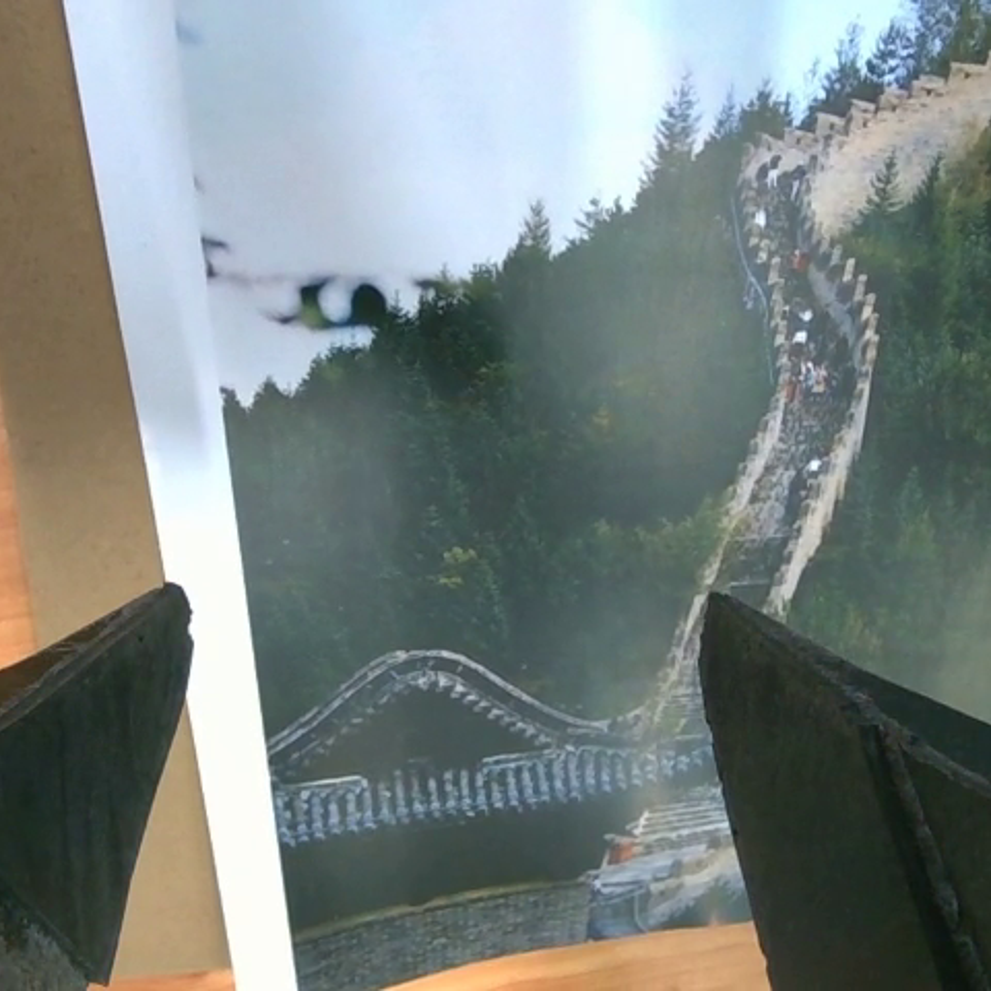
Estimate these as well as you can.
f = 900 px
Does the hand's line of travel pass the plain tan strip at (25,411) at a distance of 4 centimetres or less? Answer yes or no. No
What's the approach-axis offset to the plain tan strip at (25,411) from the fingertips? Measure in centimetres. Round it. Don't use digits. Four centimetres
